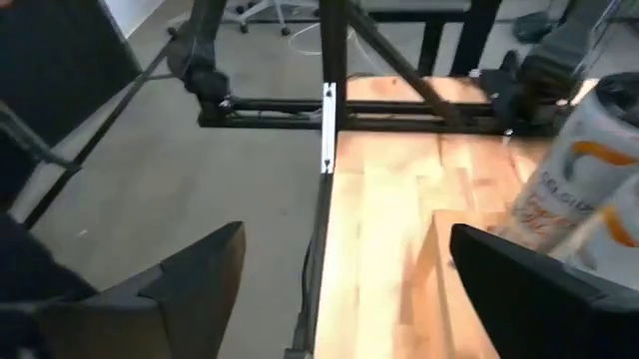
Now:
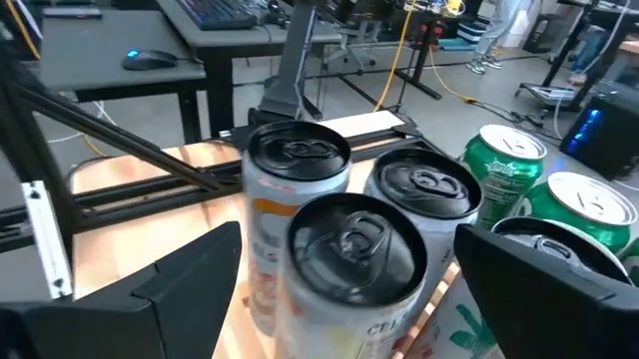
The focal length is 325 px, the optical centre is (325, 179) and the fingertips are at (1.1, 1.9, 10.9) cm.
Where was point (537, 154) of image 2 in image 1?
out of view
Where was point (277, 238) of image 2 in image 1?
[583, 181]
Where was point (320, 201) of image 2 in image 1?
out of view
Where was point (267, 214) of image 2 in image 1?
[588, 158]
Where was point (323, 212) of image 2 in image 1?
out of view
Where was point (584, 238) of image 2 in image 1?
out of view
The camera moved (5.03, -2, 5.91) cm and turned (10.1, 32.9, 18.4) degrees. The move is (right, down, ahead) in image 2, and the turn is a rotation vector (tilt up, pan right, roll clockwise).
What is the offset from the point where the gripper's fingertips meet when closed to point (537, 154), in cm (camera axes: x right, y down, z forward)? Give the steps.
Same point in image 1: out of view, so can't triangulate
Depth by eye ≈ 26.3 cm
Right of the camera ≈ 17.3 cm
Down from the camera ≈ -2.1 cm
Offset = (right, down, depth) − fingertips = (17.3, -2.1, 26.3) − (1.1, 1.9, 10.9) = (16.2, -4.0, 15.4) cm
Between the fingers? no
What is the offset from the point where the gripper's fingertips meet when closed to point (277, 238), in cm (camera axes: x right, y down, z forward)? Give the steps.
Same point in image 1: (583, 181)
Lens distortion: small
With the camera's turn undone = (583, 181) rotated by (-10.1, -32.9, -18.4) degrees = (358, 194)
Parallax in x = 358 − 277 = 81 px
Pixels from centre = 358 − 325 = 33 px
Depth = (focal length × move right − pixels from centre × move ahead) / parallax = (325 × 5.03 − 33 × 5.91) / 81 = (1634.75 − 195.03) / 81 = 1439.72 / 81 = 17.8 cm
Right of the camera = (x − centre x) × depth / focal length = (277 − 325) × 17.8 / 325 = -2.6 cm
Down from the camera = (y − centre y) × depth / focal length = (238 − 179) × 17.8 / 325 = 3.2 cm
Offset = (right, down, depth) − fingertips = (-2.6, 3.2, 17.8) − (1.1, 1.9, 10.9) = (-3.7, 1.3, 6.9) cm
Between the fingers? no
